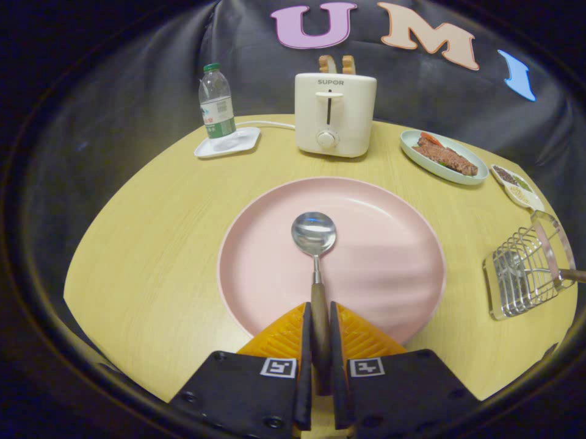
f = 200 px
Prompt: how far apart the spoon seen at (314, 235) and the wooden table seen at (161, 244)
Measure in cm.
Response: Roughly 22.1 cm

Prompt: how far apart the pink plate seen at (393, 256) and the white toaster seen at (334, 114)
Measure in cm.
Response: Roughly 24.2 cm

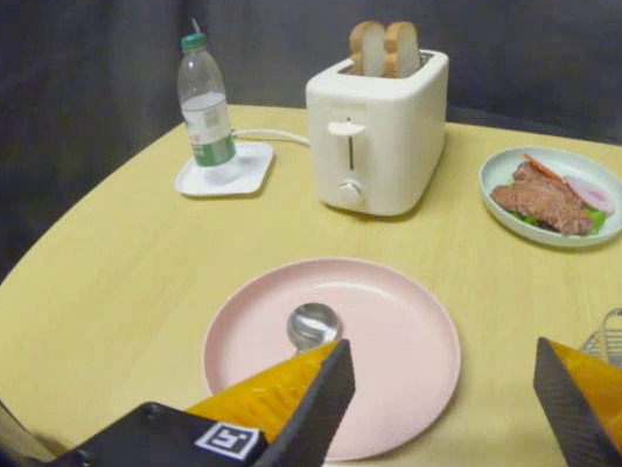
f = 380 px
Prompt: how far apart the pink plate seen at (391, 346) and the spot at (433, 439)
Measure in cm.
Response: Roughly 10.0 cm

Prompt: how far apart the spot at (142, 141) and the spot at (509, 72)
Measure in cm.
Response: Roughly 93.7 cm

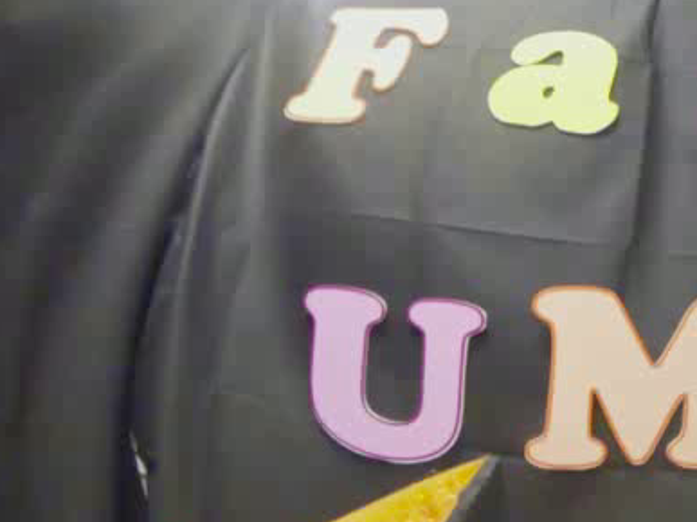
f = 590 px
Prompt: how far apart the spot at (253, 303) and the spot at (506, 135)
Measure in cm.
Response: Roughly 54.8 cm

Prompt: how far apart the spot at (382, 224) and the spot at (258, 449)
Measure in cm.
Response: Roughly 48.4 cm

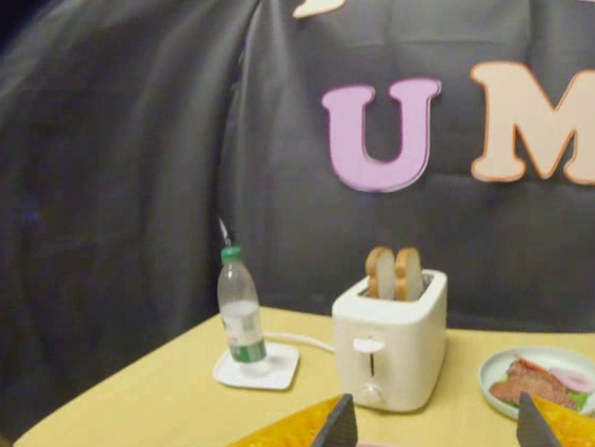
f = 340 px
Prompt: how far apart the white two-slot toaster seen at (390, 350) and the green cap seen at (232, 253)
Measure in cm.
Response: Roughly 29.8 cm

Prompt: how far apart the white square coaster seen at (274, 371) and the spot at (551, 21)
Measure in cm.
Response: Roughly 100.2 cm

